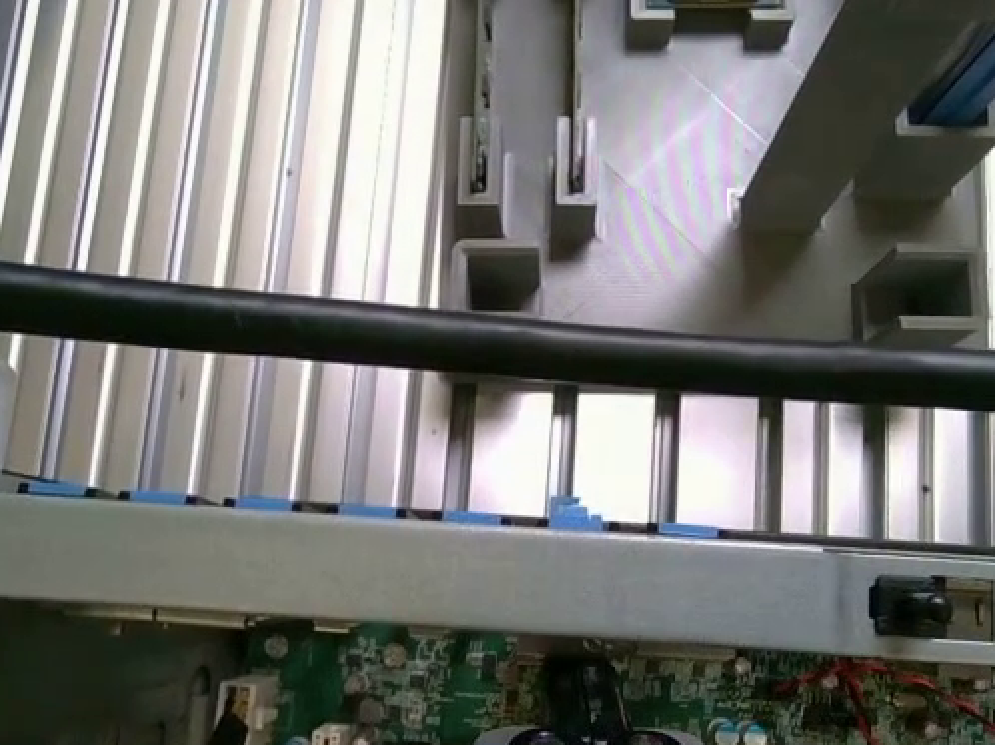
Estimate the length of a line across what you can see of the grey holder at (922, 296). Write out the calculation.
Actual size: about 4.6 cm
Opposite edges: (852, 295), (986, 295)
Apparent size = 986 - 852 = 134 px
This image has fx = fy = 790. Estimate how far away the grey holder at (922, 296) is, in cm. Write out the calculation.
Distance = focal length * actual size / apparent size = 790 * 4.6 / 134 = 27.1 cm
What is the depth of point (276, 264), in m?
0.31
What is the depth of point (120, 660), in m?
0.21
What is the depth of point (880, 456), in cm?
29.8
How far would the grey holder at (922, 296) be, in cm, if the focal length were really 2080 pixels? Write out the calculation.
Distance = focal length * actual size / apparent size = 2080 * 4.6 / 134 = 71.4 cm
